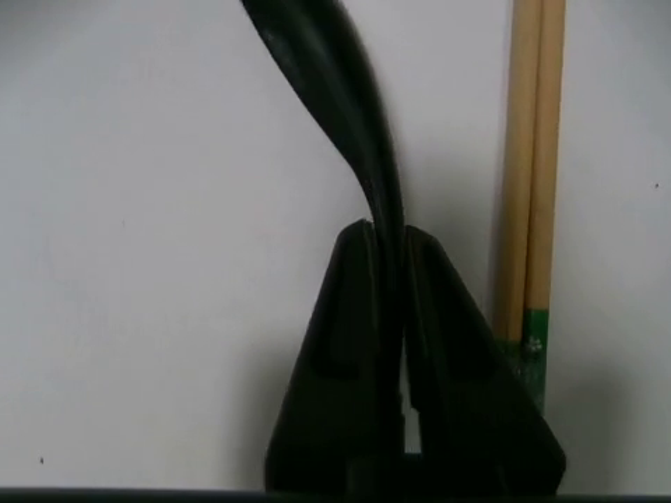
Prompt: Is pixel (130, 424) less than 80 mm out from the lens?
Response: no

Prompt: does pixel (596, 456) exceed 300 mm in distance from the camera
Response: no

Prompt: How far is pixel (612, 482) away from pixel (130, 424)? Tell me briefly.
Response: approx 152 mm

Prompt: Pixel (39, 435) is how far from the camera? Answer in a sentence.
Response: It's about 145 mm away.

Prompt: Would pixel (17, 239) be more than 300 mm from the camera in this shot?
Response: no

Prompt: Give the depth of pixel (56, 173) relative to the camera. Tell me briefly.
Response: Depth: 143 mm.

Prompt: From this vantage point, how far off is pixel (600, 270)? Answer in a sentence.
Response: I'd say 139 mm.

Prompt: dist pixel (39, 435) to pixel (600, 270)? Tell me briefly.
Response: approx 182 mm

